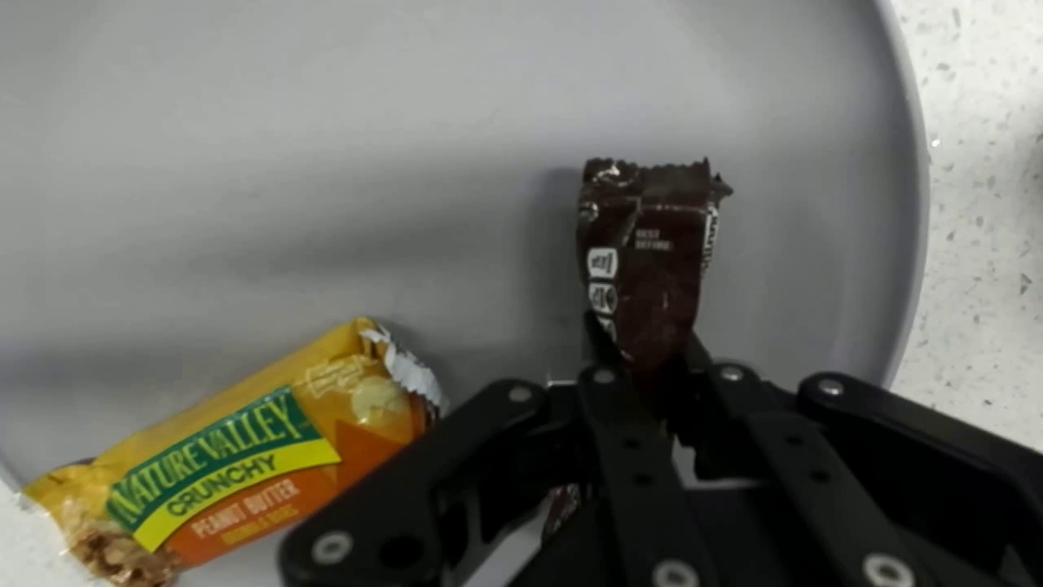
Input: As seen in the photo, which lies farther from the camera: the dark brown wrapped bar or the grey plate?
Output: The grey plate
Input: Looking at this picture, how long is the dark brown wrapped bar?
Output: 1.8 inches
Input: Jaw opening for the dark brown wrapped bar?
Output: 1.1 inches
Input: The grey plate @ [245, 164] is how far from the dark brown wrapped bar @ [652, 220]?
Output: 4.2 inches
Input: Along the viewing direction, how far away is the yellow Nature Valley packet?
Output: 6.1 inches
